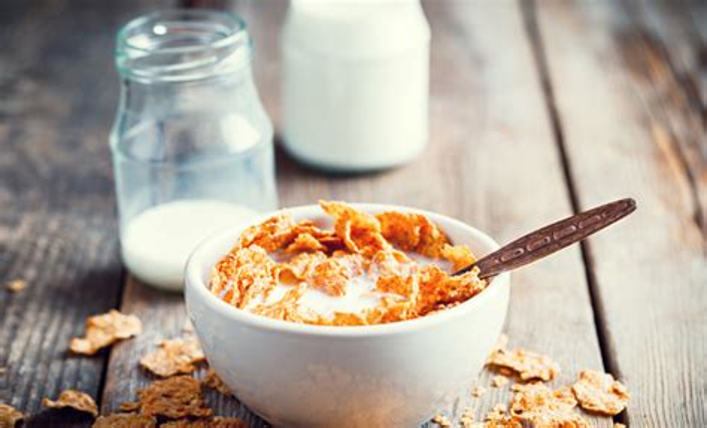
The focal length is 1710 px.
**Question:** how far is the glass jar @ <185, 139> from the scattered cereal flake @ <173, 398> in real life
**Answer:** 7.5in.

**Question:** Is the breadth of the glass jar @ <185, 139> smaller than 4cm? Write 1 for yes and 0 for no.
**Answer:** 0

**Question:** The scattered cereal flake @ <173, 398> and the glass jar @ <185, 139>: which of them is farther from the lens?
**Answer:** The glass jar.

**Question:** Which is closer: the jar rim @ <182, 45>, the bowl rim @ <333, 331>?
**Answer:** The bowl rim.

